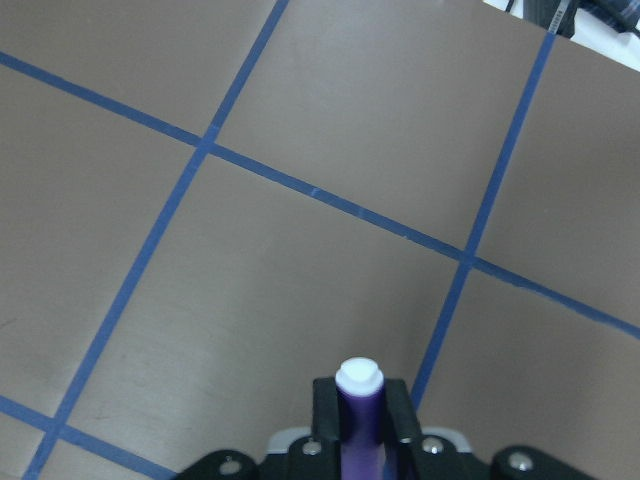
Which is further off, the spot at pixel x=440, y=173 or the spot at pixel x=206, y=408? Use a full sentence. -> Out of the spot at pixel x=440, y=173 and the spot at pixel x=206, y=408, the one further from the camera is the spot at pixel x=440, y=173.
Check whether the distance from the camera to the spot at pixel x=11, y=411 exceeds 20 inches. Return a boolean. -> false
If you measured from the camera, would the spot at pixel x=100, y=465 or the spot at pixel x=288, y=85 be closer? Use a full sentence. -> Comparing how far the spot at pixel x=100, y=465 and the spot at pixel x=288, y=85 are from the camera, the nearer is the spot at pixel x=100, y=465.
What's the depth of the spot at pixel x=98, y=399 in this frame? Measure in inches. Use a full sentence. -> Looking through the camera, the spot at pixel x=98, y=399 is about 13.5 inches away.
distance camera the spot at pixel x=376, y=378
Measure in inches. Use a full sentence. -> From where the picture was taken, the spot at pixel x=376, y=378 is about 5.8 inches away.
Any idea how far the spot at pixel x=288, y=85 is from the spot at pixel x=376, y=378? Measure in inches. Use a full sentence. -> Going straight from the spot at pixel x=288, y=85 to the spot at pixel x=376, y=378 covers 12.6 inches.
